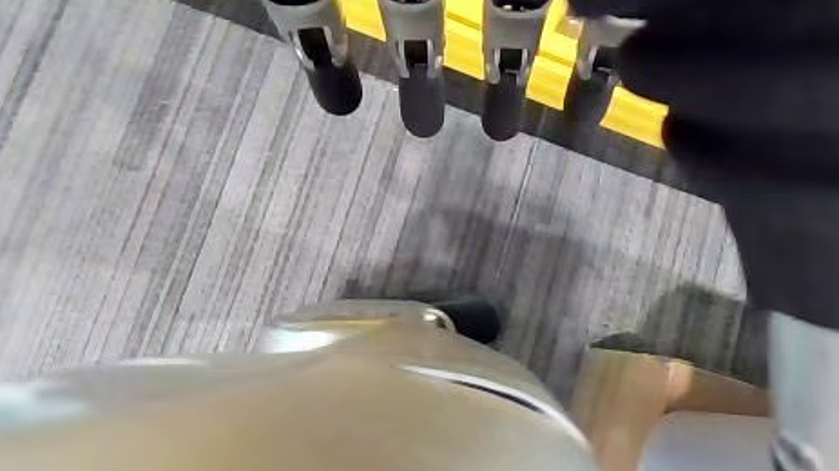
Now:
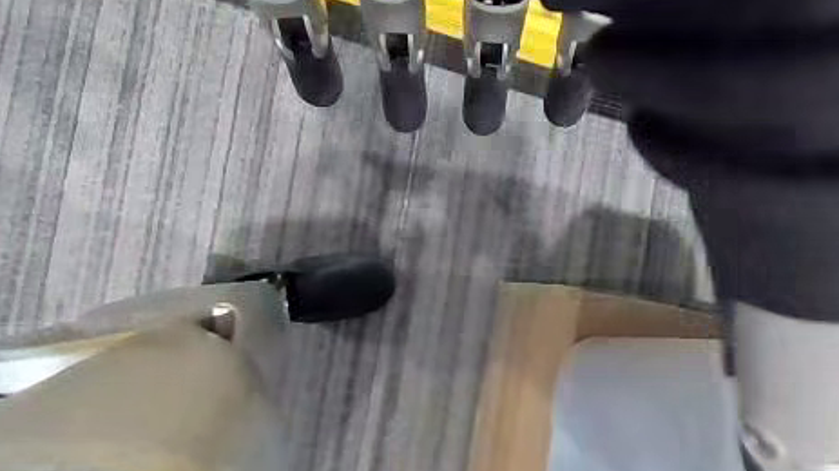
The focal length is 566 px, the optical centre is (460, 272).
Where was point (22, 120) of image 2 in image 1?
[188, 157]
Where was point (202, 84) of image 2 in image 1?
[338, 139]
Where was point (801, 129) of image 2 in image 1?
on the gripper
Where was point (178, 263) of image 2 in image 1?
[294, 293]
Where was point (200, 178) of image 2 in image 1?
[324, 220]
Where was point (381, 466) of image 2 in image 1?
out of view
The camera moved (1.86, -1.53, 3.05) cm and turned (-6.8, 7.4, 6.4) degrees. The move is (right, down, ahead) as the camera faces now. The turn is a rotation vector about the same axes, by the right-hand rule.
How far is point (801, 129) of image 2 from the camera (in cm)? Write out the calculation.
Match in image 1: it moves with the camera, so can't triangulate
Estimated depth ≈ 6.3 cm
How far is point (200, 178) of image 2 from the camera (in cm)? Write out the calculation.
Match in image 1: (324, 220)
Lens distortion: small
Without the rotation = (324, 220) rotated by (6.8, -7.4, -6.4) degrees = (231, 168)
Shift in x = 231 − 200 = 31 px
Pixels from centre = 231 − 460 = -229 px
Depth = (focal length × move right − pixels from centre × move ahead) ÷ shift = (566 × 1.86 − (-229) × 3.05) ÷ 31 = (1052.76 − (-698.45)) ÷ 31 = 1751.21 ÷ 31 = 56.5 cm
